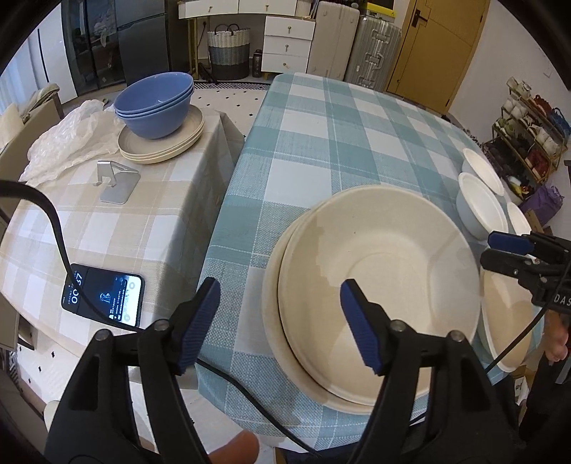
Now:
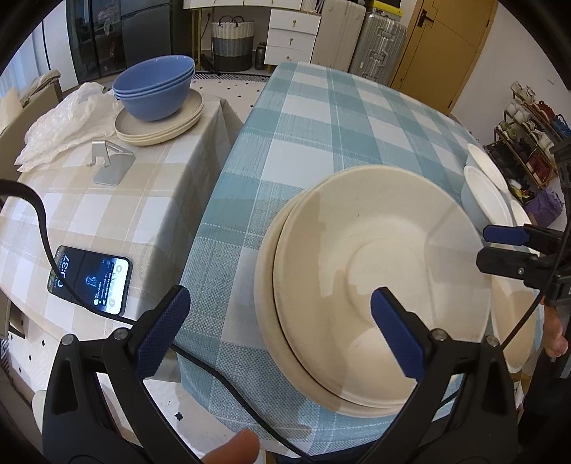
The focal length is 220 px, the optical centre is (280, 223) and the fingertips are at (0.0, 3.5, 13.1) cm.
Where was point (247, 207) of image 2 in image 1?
[252, 228]
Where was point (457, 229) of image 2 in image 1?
[450, 243]
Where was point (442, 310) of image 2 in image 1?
[436, 317]
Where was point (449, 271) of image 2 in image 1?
[443, 281]
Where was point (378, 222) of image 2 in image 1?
[375, 238]
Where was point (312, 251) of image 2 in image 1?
[313, 268]
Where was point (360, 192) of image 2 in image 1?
[356, 212]
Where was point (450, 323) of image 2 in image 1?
[444, 328]
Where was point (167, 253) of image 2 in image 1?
[177, 269]
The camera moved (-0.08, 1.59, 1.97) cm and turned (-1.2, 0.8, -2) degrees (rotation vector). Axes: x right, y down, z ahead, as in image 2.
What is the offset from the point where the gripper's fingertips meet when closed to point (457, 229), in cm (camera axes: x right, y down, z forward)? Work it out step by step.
In image 1: (450, 243)
Lens distortion: too large to triangulate
Depth ≈ 19.3 cm
Right of the camera ≈ 20.5 cm
Down from the camera ≈ 0.7 cm
Offset = (right, down, depth) - fingertips = (20.5, 0.7, 19.3) - (0.0, 3.5, 13.1) = (20.5, -2.8, 6.2) cm
Is that point where the fingertips would close? no
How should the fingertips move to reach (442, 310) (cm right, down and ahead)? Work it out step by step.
In image 1: (436, 317)
Lens distortion: too large to triangulate
Depth ≈ 17.6 cm
Right of the camera ≈ 17.6 cm
Down from the camera ≈ 9.4 cm
Offset = (right, down, depth) - fingertips = (17.6, 9.4, 17.6) - (0.0, 3.5, 13.1) = (17.6, 5.9, 4.5) cm
Is that point where the fingertips would close? no
